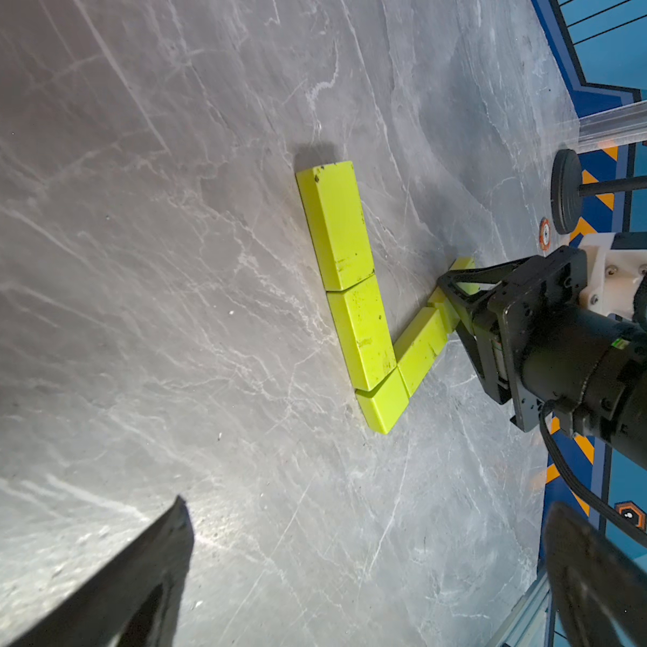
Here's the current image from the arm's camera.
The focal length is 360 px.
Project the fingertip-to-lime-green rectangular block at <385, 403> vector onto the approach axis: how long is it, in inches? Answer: It's 4.7 inches.
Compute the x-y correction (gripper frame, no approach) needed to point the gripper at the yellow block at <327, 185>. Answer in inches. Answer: It's 0.9 inches left and 2.4 inches up.
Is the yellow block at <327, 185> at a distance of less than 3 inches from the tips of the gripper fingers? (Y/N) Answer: N
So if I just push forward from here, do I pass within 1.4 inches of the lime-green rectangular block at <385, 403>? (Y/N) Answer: N
